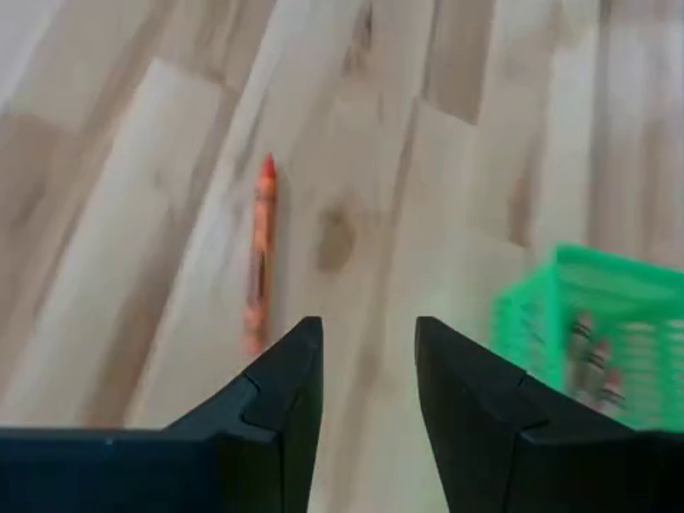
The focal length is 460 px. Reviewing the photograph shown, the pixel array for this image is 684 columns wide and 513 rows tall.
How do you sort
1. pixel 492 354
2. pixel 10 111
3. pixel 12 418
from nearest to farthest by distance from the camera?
pixel 492 354
pixel 12 418
pixel 10 111

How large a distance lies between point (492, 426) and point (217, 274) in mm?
157

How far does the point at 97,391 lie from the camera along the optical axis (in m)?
0.17

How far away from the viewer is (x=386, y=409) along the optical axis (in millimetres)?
216

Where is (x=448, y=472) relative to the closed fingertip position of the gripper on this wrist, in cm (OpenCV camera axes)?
(1.1, 1.9, -2.6)

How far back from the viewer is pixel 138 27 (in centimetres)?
21.6

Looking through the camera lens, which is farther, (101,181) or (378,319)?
(378,319)

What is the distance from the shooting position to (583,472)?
0.157ft

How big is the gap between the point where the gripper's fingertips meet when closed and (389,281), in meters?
0.12

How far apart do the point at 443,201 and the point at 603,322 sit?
117mm

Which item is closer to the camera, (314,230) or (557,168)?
(314,230)

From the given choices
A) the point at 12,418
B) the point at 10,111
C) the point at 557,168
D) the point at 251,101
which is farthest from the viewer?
the point at 557,168

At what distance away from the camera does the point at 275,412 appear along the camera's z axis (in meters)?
0.06

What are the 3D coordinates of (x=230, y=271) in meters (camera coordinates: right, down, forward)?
(-0.050, 0.007, 0.205)

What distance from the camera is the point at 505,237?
266 mm

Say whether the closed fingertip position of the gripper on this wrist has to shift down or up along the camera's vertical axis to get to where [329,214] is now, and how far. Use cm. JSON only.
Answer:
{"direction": "up", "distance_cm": 4.1}

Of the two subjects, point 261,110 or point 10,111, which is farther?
point 261,110

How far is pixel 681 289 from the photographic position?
23.5 centimetres

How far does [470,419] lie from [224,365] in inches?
5.58

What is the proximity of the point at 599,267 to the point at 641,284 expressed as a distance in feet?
0.11

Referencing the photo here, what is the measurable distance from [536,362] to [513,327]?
0.03 m

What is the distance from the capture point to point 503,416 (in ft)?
0.21

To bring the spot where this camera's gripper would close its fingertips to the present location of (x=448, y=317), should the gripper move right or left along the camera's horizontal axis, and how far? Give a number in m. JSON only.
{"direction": "right", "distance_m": 0.047}

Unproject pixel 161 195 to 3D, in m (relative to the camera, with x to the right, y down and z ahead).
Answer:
(-0.080, -0.027, 0.202)

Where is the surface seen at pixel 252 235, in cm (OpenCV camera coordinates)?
(-4.1, -0.9, 21.2)

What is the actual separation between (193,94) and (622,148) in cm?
28.5

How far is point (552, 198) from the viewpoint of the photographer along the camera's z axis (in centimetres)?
28.7
